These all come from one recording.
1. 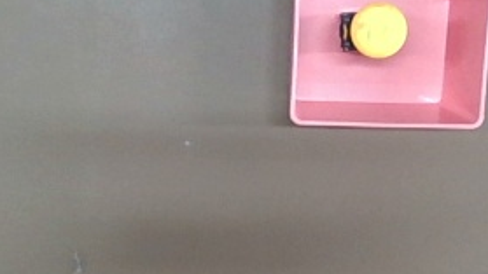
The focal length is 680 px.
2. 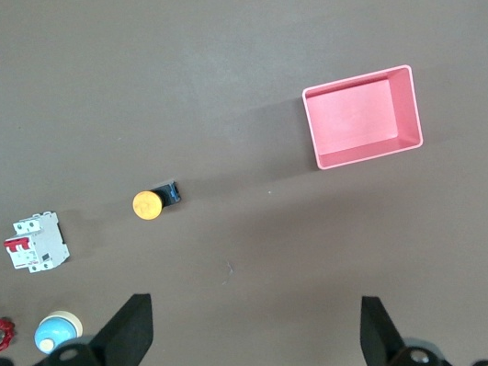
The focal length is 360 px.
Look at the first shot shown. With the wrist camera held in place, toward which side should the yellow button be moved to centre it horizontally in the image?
left
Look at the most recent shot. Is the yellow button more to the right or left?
left
